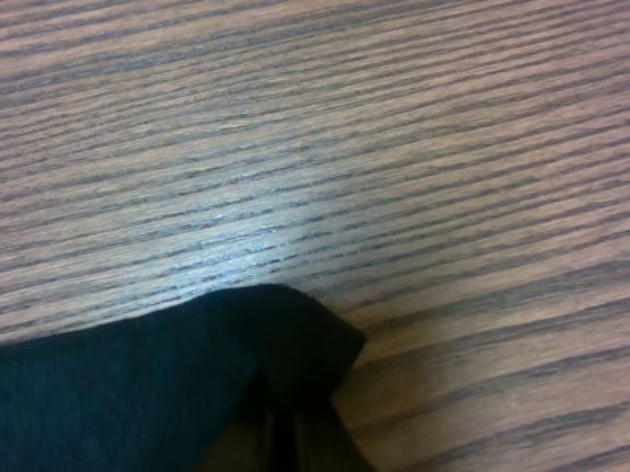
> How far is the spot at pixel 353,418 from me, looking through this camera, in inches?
4 inches
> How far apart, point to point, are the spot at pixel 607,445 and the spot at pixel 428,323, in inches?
2 inches
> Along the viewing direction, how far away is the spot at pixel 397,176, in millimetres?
113 millimetres
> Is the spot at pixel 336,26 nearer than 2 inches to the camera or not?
No
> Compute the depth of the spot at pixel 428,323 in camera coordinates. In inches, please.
4 inches
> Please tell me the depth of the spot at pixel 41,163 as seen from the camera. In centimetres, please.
11 centimetres
